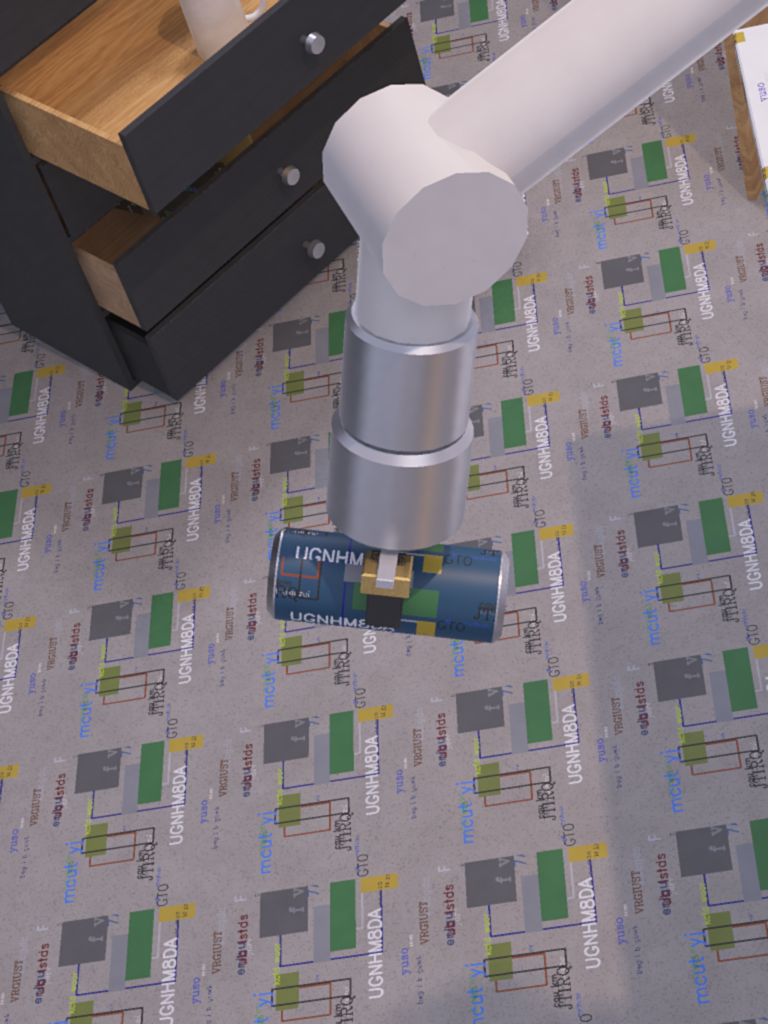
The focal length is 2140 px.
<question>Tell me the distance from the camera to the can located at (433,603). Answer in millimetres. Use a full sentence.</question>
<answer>The distance from the camera to the can located at (433,603) is 1198 millimetres.</answer>
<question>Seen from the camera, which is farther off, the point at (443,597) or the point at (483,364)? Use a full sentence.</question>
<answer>Comparing the point at (443,597) with the point at (483,364), the object at greater depth is the point at (483,364).</answer>
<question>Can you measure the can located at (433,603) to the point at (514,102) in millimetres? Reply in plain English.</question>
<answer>Straight-line distance, the can located at (433,603) to the point at (514,102): 299 millimetres.</answer>
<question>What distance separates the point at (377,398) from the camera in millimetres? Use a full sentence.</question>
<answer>Relative to the camera, the point at (377,398) sits at a depth of 1113 millimetres.</answer>
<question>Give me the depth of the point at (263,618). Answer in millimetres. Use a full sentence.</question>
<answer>The point at (263,618) is at a depth of 2764 millimetres.</answer>
